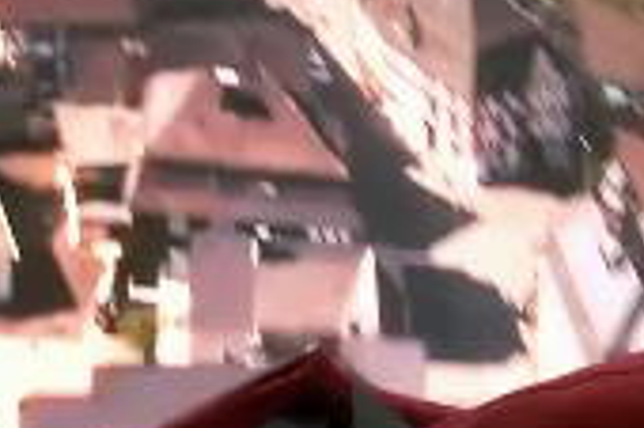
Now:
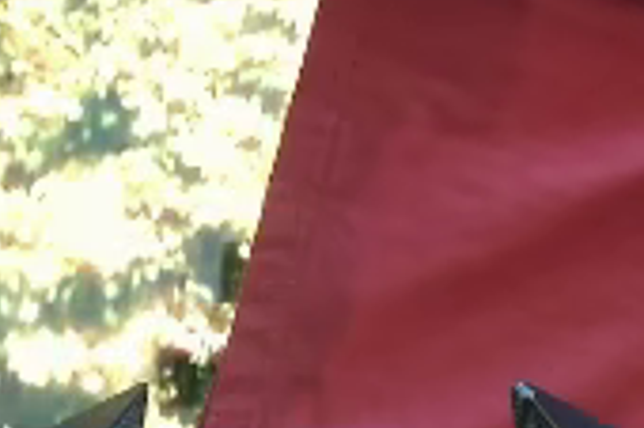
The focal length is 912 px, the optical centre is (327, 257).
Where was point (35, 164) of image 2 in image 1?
out of view
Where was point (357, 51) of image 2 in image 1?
out of view
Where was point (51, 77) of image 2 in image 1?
out of view
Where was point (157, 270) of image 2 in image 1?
out of view
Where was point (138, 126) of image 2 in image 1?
out of view
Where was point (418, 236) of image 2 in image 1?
out of view
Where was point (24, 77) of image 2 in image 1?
out of view
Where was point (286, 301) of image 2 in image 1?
out of view
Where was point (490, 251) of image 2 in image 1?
out of view
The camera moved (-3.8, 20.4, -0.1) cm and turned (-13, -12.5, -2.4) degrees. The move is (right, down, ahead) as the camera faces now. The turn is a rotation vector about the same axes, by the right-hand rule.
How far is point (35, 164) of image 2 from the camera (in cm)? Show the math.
Match in image 1: out of view, so can't triangulate
Depth: about 32.8 cm
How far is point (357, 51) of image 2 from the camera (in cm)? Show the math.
Match in image 1: out of view, so can't triangulate
Depth: about 33.6 cm
